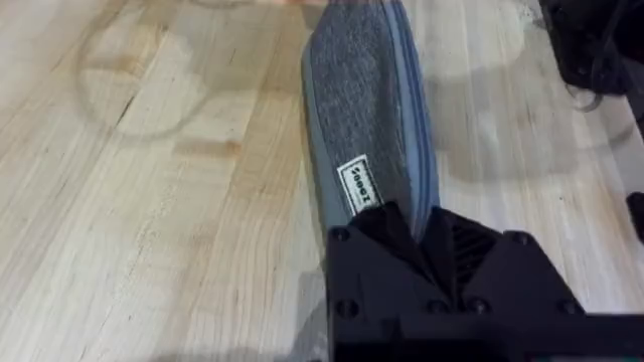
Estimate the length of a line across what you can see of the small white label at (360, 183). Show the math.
Real size: about 1.6 cm
Opposite edges: (344, 189), (372, 180)
Size in the image = sqrt((372 - 344)^2 + (189 - 180)^2) = 29 px
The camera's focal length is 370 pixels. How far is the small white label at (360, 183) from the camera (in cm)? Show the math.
Depth = focal length * real size / size in the image = 370 * 1.6 / 29 = 20.4 cm
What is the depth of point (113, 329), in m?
0.201
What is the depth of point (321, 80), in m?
0.229
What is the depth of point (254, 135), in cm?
28.1
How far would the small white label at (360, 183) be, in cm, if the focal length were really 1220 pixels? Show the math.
Depth = focal length * real size / size in the image = 1220 * 1.6 / 29 = 67.3 cm
